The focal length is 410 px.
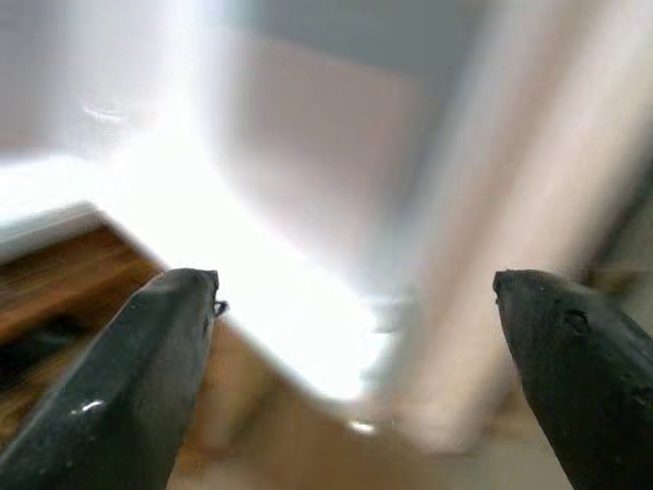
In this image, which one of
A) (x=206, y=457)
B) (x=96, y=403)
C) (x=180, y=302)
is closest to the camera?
(x=96, y=403)

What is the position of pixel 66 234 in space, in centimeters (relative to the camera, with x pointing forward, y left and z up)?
(36.7, 23.2, 0.4)

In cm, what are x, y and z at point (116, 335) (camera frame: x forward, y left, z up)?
(6.6, 3.4, -1.5)

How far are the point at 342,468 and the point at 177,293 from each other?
92.0cm

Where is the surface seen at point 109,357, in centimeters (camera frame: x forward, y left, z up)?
(6.1, 3.2, -1.8)

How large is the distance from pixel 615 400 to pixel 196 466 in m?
0.936

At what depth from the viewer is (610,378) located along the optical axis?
0.209 ft

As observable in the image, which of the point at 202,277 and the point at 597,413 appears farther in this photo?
the point at 202,277

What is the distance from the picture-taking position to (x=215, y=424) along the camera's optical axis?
814 mm

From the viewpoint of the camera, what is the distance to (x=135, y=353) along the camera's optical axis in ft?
0.205

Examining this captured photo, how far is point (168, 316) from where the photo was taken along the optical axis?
0.072 metres

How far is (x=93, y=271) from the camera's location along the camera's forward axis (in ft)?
1.251

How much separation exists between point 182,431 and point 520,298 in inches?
2.91

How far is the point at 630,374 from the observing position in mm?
60

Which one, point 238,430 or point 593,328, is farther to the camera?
point 238,430

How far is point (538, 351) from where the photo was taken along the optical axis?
0.082 m

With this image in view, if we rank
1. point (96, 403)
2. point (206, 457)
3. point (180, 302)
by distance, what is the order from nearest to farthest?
point (96, 403), point (180, 302), point (206, 457)

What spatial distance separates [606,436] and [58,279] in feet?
1.352

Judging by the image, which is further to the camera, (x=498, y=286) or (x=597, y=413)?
(x=498, y=286)

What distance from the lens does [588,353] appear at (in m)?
0.069

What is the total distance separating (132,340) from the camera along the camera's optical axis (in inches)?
2.54
